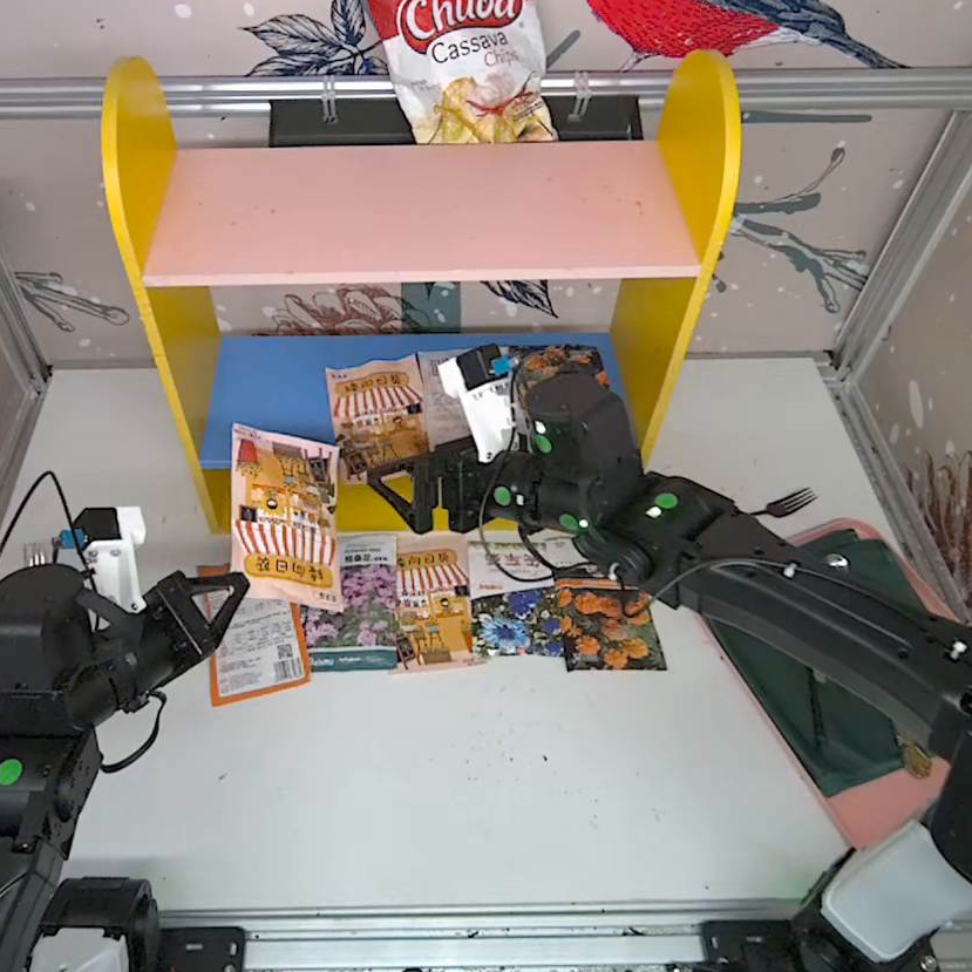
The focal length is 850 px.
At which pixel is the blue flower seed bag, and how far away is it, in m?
(495, 633), 0.955 m
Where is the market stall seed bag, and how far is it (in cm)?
(434, 600), 98.6 cm
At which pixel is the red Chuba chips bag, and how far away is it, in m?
(467, 53), 0.845 m
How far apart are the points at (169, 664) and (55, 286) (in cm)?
72.7
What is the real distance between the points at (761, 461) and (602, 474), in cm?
61.7
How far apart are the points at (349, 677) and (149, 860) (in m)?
0.262
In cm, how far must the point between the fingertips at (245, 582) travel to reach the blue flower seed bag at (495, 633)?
34.2
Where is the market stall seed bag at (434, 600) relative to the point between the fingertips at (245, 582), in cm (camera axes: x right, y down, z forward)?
17.3, 6.6, 25.4
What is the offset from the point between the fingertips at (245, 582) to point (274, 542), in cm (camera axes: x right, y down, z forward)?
2.0, -3.0, 3.4
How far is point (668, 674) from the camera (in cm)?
92.6
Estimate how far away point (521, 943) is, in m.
0.772
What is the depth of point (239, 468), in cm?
78.9
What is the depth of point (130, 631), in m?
0.631
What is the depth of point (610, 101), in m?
0.932
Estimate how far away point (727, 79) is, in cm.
69.1
